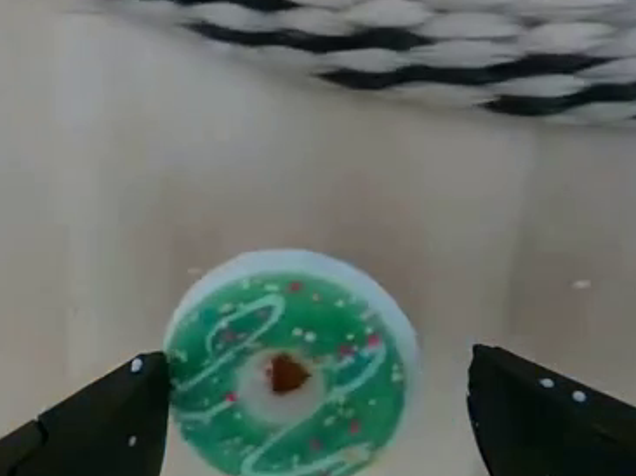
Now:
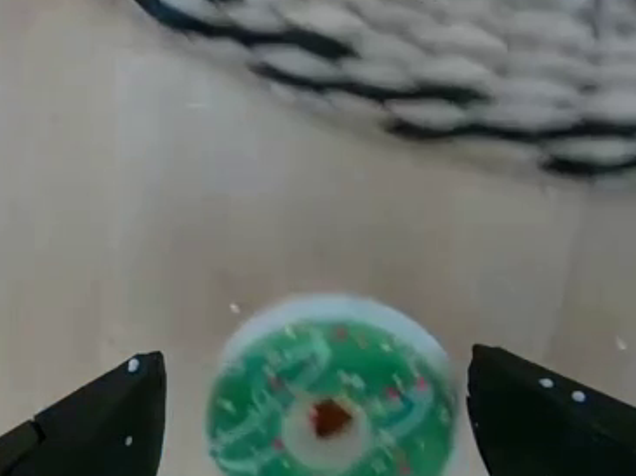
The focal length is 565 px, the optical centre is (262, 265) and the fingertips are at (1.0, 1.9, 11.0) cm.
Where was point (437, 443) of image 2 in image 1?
[388, 400]
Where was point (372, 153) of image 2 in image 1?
[317, 104]
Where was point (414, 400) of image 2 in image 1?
[367, 356]
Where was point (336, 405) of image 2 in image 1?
[290, 360]
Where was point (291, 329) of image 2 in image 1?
[245, 281]
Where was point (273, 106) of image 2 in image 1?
[215, 65]
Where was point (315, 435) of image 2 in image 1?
[269, 389]
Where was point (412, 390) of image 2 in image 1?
[365, 346]
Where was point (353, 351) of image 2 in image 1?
[307, 306]
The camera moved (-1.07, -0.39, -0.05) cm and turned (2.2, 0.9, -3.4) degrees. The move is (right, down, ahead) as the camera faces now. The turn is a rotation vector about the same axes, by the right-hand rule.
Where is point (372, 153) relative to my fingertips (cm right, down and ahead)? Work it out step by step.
Match in image 1: (317, 104)
Lens distortion: small
Corrected for the turn = (317, 104) rotated by (-2.2, -0.9, 3.4) degrees = (316, 131)
Parallax in x = 316 - 372 = -56 px
Pixels from centre = 316 - 262 = 54 px
Depth = (focal length * move right - pixels from centre * move ahead) / parallax = (565 * (-1.07) - 54 * (-0.05)) / (-56) = (-604.55 - (-2.7)) / (-56) = -601.85 / (-56) = 10.7 cm
Right of the camera = (x - centre x) * depth / focal length = (372 - 262) * 10.7 / 565 = 2.1 cm
Down from the camera = (y - centre y) * depth / focal length = (153 - 265) * 10.7 / 565 = -2.1 cm
From the fingertips = (right, down, depth) - fingertips = (2.1, -2.1, 10.7) - (1.0, 1.9, 11.0) = (1.1, -4.0, -0.3) cm
If I closed now, would that point be between the fingertips? no
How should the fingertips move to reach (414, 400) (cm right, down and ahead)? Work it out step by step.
Match in image 1: (367, 356)
Lens distortion: small
Corrected for the turn = (367, 356) rotated by (-2.2, -0.9, 3.4) degrees = (352, 384)
Parallax in x = 352 - 414 = -62 px
Pixels from centre = 352 - 262 = 90 px
Depth = (focal length * move right - pixels from centre * move ahead) / parallax = (565 * (-1.07) - 90 * (-0.05)) / (-62) = (-604.55 - (-4.5)) / (-62) = -600.05 / (-62) = 9.7 cm
Right of the camera = (x - centre x) * depth / focal length = (414 - 262) * 9.7 / 565 = 2.6 cm
Down from the camera = (y - centre y) * depth / focal length = (400 - 265) * 9.7 / 565 = 2.3 cm
From the fingertips = (right, down, depth) - fingertips = (2.6, 2.3, 9.7) - (1.0, 1.9, 11.0) = (1.6, 0.4, -1.3) cm
If I closed now, would that point be between the fingertips? yes
